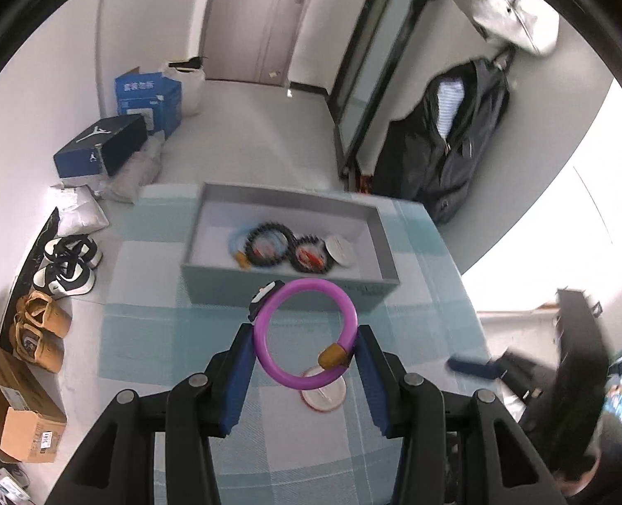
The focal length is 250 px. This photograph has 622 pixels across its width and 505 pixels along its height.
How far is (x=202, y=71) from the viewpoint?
1094 millimetres

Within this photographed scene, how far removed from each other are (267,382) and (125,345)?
12.9 centimetres

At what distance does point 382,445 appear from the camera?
174 millimetres

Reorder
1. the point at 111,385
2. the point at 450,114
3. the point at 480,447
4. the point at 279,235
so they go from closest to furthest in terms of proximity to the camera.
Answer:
the point at 480,447, the point at 111,385, the point at 279,235, the point at 450,114

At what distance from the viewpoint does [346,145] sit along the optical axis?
3.924ft

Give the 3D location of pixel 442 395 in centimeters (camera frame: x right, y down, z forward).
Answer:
(4.2, 4.4, 6.3)

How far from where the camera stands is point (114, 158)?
0.637m

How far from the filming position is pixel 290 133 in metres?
1.371

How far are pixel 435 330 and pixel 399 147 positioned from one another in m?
0.416

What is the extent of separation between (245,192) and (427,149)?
0.400m

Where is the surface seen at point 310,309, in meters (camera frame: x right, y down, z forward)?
(-0.001, 0.054, 0.237)

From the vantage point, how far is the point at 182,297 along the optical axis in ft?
0.687

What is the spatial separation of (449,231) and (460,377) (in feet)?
1.395

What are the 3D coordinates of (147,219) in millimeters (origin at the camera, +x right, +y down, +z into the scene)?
(-187, -41, 247)

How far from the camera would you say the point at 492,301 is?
0.673m

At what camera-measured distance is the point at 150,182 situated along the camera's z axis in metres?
0.801

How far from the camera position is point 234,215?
0.256m

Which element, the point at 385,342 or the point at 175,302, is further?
the point at 385,342

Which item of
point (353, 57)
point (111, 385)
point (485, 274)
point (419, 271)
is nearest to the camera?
point (111, 385)

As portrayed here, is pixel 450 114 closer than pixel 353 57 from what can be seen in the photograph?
Yes

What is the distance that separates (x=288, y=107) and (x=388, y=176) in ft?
4.686

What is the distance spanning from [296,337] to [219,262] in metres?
0.105
